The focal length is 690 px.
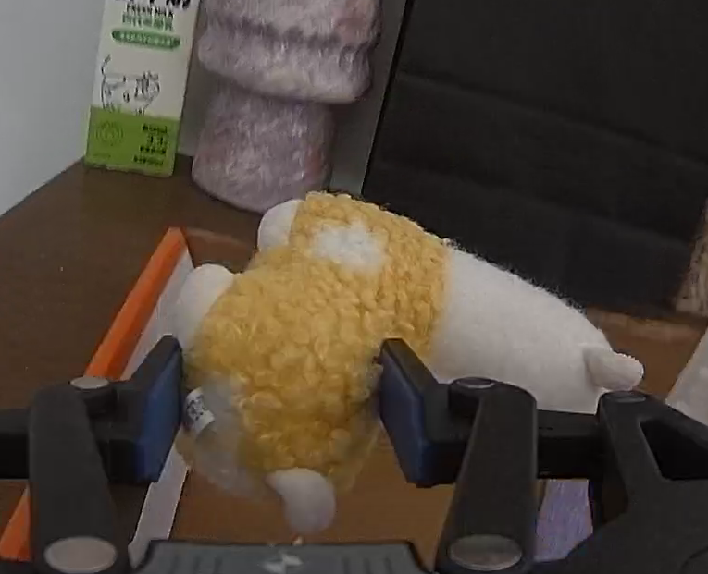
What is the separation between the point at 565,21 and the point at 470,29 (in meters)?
0.069

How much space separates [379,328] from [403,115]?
34.2 cm

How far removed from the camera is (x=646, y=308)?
0.525 m

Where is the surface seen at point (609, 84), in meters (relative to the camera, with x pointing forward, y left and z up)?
(0.455, -0.185, 0.138)

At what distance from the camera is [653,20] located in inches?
16.99

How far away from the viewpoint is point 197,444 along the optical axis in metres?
0.146

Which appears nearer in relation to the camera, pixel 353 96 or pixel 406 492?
pixel 406 492

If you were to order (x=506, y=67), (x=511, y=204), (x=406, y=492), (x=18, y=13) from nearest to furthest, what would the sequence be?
(x=406, y=492) < (x=506, y=67) < (x=511, y=204) < (x=18, y=13)

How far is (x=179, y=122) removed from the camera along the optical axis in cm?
51.8

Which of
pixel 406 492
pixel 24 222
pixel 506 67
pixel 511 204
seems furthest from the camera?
pixel 511 204

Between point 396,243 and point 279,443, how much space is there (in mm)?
62

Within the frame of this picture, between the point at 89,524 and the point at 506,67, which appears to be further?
the point at 506,67

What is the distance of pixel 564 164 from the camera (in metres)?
0.482

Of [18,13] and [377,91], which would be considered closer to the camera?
[377,91]

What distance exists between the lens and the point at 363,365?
0.490 ft

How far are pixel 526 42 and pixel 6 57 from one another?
1.601 ft

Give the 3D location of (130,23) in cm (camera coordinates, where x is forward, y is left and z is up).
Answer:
(47.1, 16.7, 19.5)

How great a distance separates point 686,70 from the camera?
1.443ft

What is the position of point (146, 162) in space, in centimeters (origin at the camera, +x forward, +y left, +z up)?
(52.6, 16.4, 9.8)

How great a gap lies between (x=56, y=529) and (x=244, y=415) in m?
0.076

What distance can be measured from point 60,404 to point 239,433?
5.2 cm

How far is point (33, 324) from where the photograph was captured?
0.330 meters

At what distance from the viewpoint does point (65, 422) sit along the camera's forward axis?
89 mm
